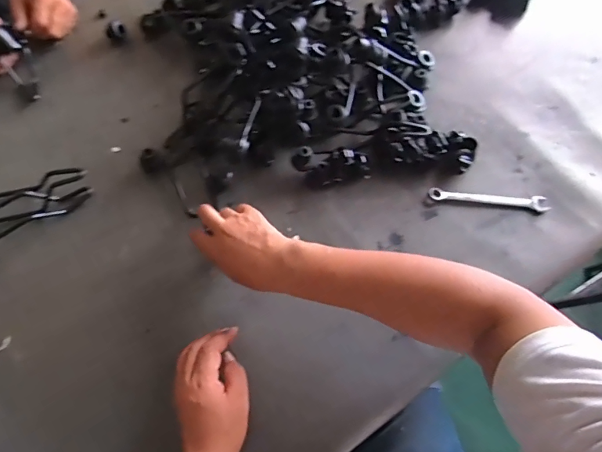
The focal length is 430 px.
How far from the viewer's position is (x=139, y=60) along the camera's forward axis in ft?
2.411

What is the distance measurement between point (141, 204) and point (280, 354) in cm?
29.2

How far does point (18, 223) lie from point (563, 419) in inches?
25.40

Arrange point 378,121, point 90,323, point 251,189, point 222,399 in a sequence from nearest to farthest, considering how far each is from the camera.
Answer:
point 222,399
point 90,323
point 251,189
point 378,121

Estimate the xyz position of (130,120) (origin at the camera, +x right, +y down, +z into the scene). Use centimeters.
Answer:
(-27.4, -16.8, 67.9)

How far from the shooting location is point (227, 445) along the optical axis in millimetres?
439

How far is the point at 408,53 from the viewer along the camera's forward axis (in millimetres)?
733

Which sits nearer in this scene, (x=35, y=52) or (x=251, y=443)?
(x=251, y=443)

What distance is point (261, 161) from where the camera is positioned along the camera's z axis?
0.644m

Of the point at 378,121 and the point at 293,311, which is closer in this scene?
the point at 293,311

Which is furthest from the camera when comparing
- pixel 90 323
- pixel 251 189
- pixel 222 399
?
pixel 251 189

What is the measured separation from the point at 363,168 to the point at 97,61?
482 mm

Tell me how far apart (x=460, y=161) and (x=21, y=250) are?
2.130 feet

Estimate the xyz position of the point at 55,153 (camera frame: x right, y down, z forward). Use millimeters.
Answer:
(-378, -111, 641)

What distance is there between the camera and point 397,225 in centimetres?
64.0

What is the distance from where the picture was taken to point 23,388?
48.9 cm

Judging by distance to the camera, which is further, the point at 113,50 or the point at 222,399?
the point at 113,50

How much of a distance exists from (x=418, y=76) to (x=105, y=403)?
0.675 m

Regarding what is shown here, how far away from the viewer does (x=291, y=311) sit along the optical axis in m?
0.567

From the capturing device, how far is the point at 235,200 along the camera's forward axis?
2.079 ft

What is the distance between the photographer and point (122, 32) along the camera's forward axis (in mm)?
735

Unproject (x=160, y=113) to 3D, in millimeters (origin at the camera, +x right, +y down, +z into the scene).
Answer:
(-229, -182, 689)

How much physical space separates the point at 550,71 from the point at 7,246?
3.266ft
